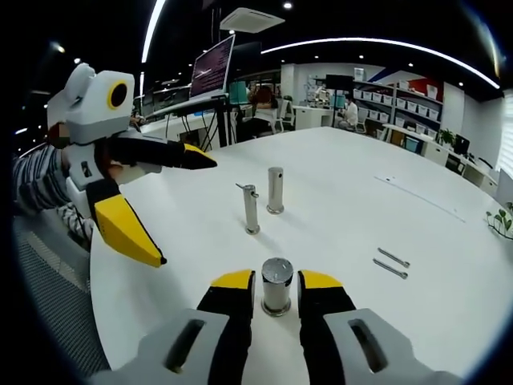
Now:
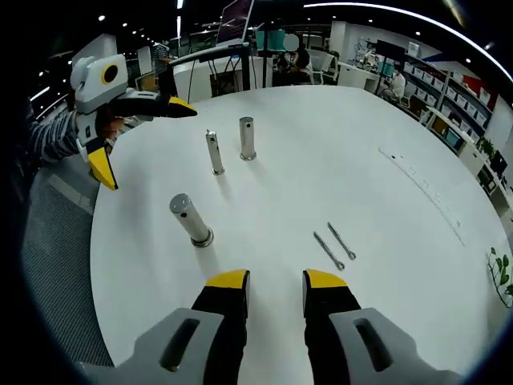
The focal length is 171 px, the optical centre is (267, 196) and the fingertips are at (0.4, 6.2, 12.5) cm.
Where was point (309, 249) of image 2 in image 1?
[377, 273]
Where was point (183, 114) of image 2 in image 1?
[200, 165]
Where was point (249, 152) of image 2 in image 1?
[278, 205]
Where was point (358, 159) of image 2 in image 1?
[366, 190]
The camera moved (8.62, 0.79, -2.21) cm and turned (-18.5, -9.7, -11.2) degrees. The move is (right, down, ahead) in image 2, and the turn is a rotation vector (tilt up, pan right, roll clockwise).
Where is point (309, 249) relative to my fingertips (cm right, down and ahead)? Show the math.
Match in image 1: (377, 273)
Lens distortion: too large to triangulate
Depth ~ 16.8 cm
Right of the camera ~ 4.5 cm
Down from the camera ~ 5.5 cm
From the fingertips = (right, down, depth) - fingertips = (4.5, 5.5, 16.8) - (0.4, 6.2, 12.5) = (4.1, -0.7, 4.3) cm
Between the fingers? no
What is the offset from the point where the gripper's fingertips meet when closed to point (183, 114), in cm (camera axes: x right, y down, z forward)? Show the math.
Match in image 1: (200, 165)
Lens distortion: too large to triangulate
Depth ~ 19.7 cm
Right of the camera ~ -11.7 cm
Down from the camera ~ -11.4 cm
From the fingertips = (right, down, depth) - fingertips = (-11.7, -11.4, 19.7) - (0.4, 6.2, 12.5) = (-12.1, -17.6, 7.2) cm
Between the fingers? no
